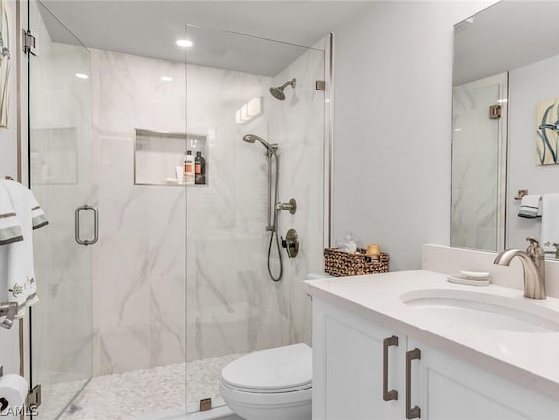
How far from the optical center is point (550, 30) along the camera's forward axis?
131 centimetres

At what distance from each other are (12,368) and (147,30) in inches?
79.0

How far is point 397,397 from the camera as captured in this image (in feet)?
3.43

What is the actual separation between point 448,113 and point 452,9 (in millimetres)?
445

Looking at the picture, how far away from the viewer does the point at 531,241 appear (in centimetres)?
125

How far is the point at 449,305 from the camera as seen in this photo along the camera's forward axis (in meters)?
1.37

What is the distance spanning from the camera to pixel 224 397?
1801 millimetres

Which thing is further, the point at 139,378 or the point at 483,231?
the point at 139,378

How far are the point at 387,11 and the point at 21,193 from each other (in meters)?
1.88

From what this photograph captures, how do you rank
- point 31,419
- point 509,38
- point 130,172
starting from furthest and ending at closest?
point 130,172 > point 31,419 > point 509,38

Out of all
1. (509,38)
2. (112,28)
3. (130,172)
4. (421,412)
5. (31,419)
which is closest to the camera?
(421,412)

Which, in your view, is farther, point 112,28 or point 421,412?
point 112,28

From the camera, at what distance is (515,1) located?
1.43m

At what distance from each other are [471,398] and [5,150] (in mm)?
1889

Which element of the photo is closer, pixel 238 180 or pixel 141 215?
pixel 238 180

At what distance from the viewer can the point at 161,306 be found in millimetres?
2911

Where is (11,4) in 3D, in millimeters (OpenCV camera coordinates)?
(-1179, -903, 1690)

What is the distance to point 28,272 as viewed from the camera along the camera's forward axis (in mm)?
1209

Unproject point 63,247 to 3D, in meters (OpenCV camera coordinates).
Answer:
(-1.27, 0.22, 2.26)

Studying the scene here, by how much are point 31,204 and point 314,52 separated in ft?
5.99

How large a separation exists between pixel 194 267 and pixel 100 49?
5.74ft

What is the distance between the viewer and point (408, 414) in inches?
38.9

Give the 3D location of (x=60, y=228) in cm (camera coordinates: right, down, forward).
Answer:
(-126, 11, 221)
